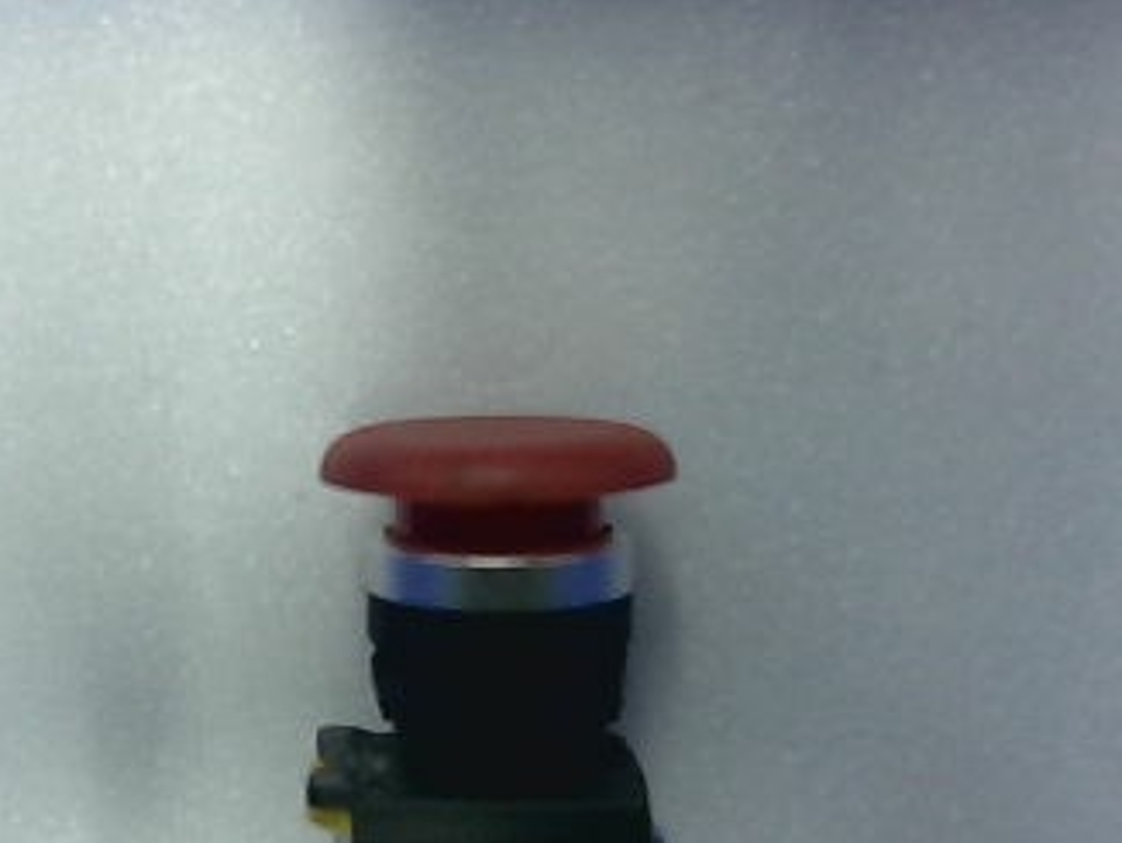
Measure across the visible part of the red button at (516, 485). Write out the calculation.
Actual span ≈ 3.3 cm
Endpoints: (342, 485), (645, 485)
Apparent span = 645 - 342 = 303 px
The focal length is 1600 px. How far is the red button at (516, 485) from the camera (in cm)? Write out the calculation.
Distance = focal length × actual span / apparent span = 1600 × 3.3 / 303 = 17.4 cm
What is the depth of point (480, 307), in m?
0.200
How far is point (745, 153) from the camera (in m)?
0.197
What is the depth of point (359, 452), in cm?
17.5
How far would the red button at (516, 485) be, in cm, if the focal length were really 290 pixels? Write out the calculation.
Distance = focal length × actual span / apparent span = 290 × 3.3 / 303 = 3.2 cm
